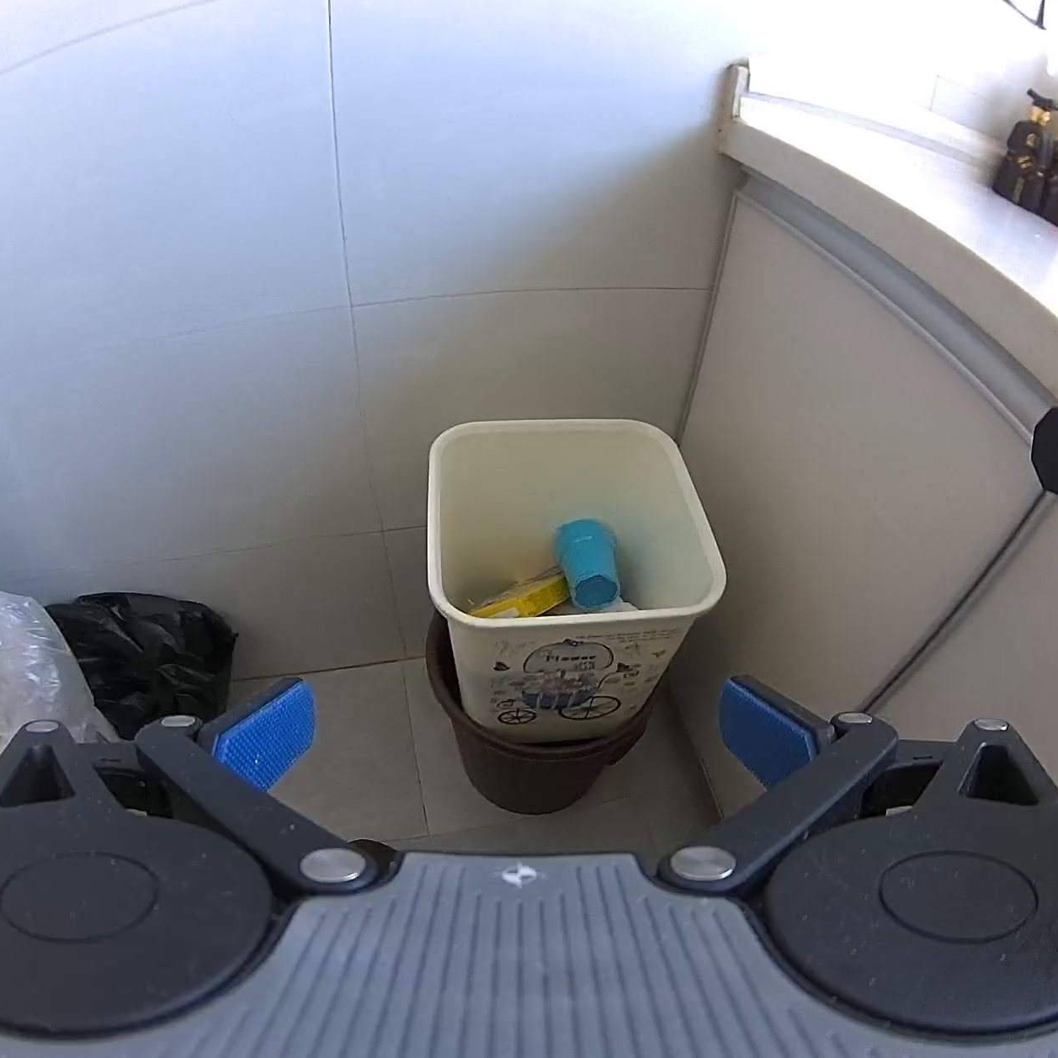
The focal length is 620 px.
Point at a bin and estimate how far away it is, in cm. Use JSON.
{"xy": [538, 679], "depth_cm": 46.5}
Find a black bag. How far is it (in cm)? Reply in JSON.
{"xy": [154, 656], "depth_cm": 64.8}
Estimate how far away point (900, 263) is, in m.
0.290
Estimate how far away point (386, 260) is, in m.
0.482
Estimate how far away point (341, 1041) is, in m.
0.034
